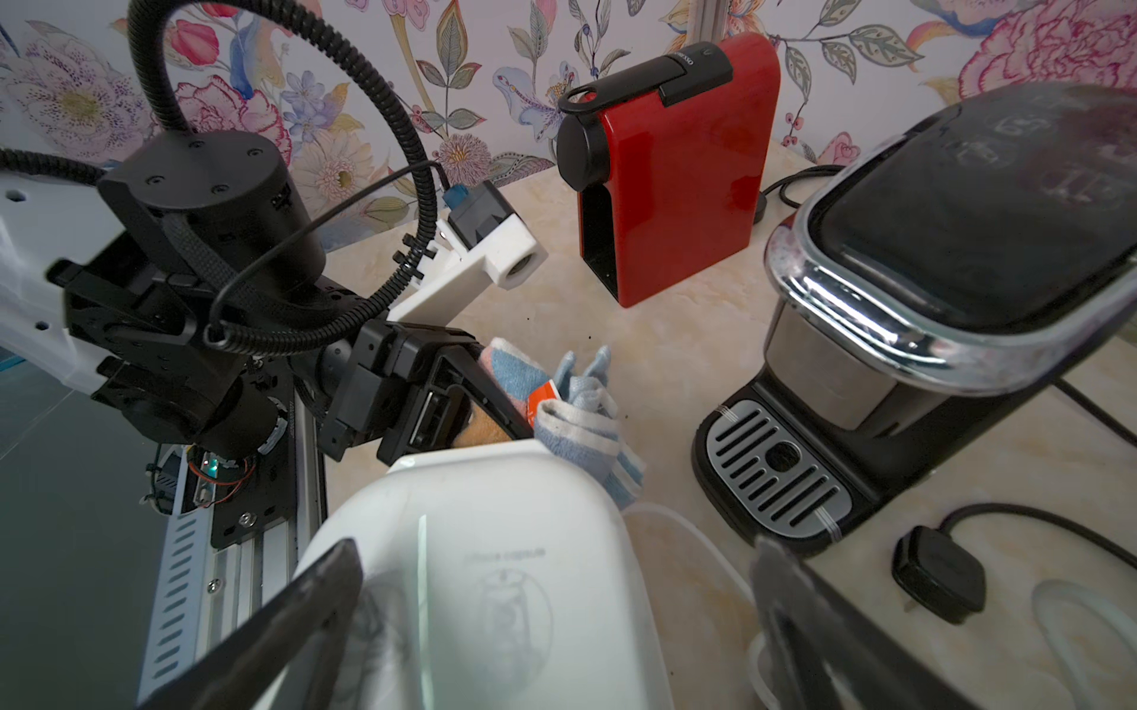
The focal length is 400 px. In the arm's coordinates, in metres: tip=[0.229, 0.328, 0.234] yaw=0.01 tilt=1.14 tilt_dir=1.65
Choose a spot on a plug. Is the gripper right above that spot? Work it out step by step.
Plug: pixel (937, 574)
Where the gripper would land: (558, 566)
Gap right in the picture ≈ 0.207 m
Gap up in the picture ≈ 0.029 m (measured parallel to the ground, though from here the point appears below the landing spot)
Picture right, in the arm's axes = (cos(yaw), sin(yaw)) = (cos(0.01), sin(0.01)) = (1.000, 0.010)
Picture up, in the arm's axes = (-sin(yaw), cos(yaw)) = (-0.010, 1.000)
Move = gap right · picture right + gap up · picture up = 0.207 · (1.000, 0.010) + 0.029 · (-0.010, 1.000) = (0.207, 0.031) m
Target = tip + move = (0.229, 0.328) + (0.207, 0.031) = (0.436, 0.359) m
Distance to move = √(0.207² + 0.031²) = 0.209 m
Lined up (within 0.02 m)? 0.209 ≥ 0.02, so no
